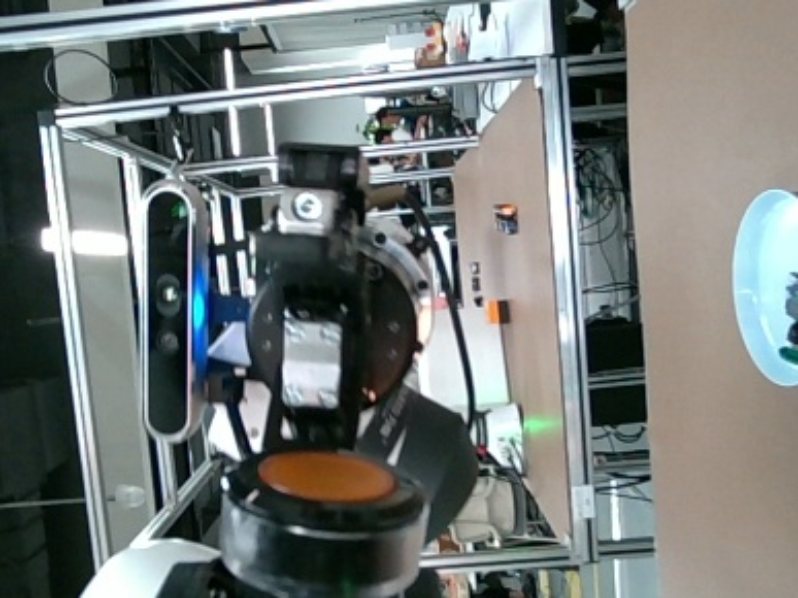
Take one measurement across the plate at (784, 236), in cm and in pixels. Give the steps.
Real size ≈ 17.9 cm
Edges: (789, 192), (789, 384)
Size in pixels = 384 - 192 = 192 px
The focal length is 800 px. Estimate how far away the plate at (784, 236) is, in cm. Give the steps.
Depth = focal length · real size / size in pixels = 800 · 17.9 / 192 = 74.6 cm
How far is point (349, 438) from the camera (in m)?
0.363
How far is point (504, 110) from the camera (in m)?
2.544
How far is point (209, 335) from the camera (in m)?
0.389
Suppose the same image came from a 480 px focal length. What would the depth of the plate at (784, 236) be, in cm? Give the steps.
Depth = focal length · real size / size in pixels = 480 · 17.9 / 192 = 44.8 cm
